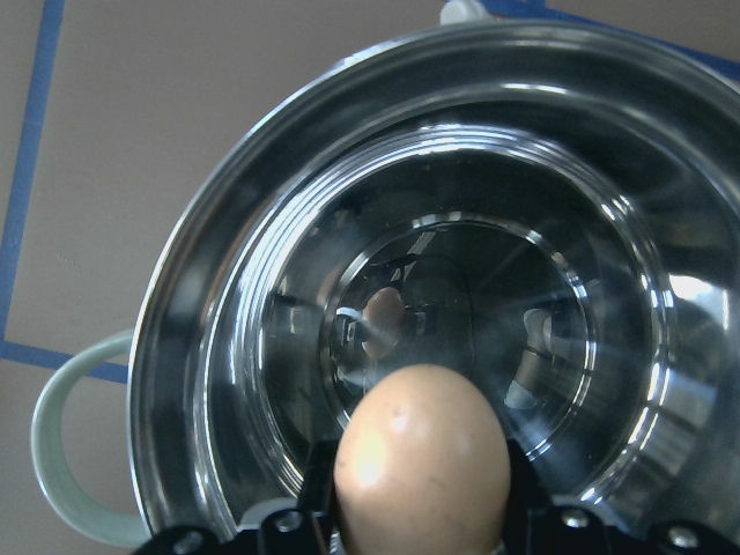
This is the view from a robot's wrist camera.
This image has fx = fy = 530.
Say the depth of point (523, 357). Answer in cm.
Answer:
Its depth is about 26.6 centimeters.
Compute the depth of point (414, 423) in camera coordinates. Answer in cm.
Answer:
Looks like 13.1 centimeters.
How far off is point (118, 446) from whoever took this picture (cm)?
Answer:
Somewhere near 29.5 centimeters.
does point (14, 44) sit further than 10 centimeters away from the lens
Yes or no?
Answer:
Yes.
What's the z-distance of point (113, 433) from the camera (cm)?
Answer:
Roughly 29.4 centimeters.
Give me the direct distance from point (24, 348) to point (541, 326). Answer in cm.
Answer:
Best guess: 27.2 centimeters.
